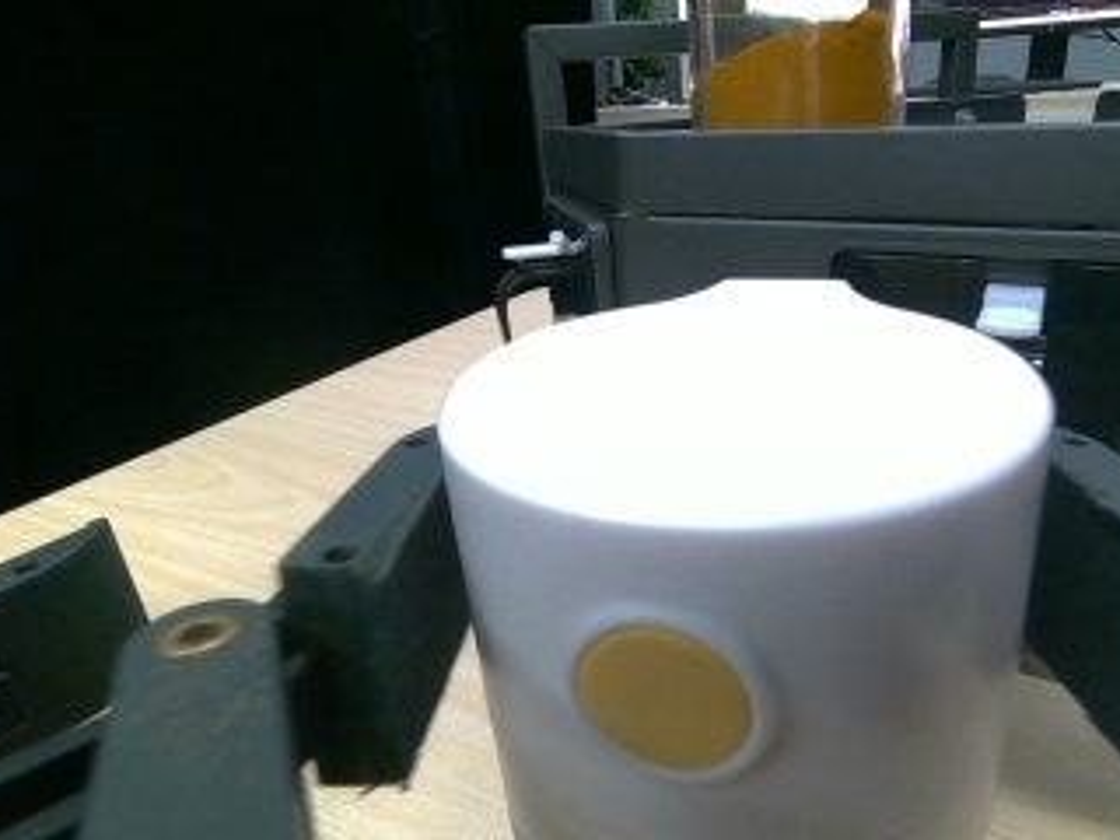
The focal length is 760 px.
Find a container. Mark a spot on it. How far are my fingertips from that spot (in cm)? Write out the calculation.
Where the fingertips would meet: at (727, 464), depth ≈ 11.2 cm
Container: at (796, 61), depth ≈ 18.0 cm
Ahead = object depth − fingertip depth = 18.0 − 11.2 = 6.8 cm
Right of the fingertips ≈ 2.2 cm
Down from the fingertips ≈ -9.2 cm
Total distance = √(ahead² + right² + down²) = √(6.8² + 2.2² + (-9.2)²) = 11.6 cm
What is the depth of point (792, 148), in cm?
16.2
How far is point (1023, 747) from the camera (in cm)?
18.6
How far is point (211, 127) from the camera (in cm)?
120.9
